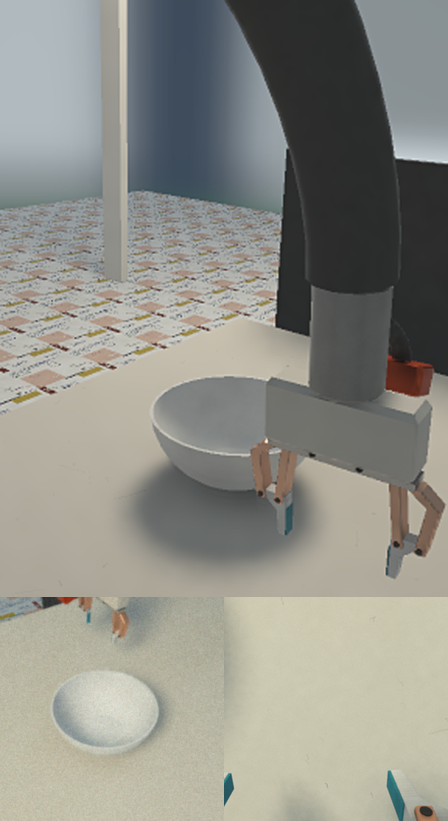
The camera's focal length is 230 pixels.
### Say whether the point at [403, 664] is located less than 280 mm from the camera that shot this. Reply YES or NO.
YES

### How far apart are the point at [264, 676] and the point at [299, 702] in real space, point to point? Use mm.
Approximately 29 mm

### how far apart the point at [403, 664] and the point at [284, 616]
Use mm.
Approximately 83 mm

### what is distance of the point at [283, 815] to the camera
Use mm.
Approximately 192 mm

